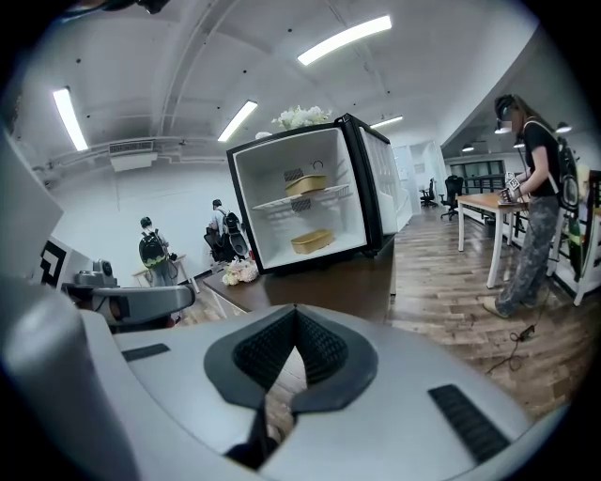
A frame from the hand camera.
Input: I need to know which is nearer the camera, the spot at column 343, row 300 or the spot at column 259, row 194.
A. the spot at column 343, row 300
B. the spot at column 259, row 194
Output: A
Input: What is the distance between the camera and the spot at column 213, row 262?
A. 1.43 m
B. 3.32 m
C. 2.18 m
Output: B
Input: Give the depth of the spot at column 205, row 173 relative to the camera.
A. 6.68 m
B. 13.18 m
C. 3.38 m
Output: C
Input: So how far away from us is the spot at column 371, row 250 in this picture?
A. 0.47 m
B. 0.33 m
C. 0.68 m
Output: A
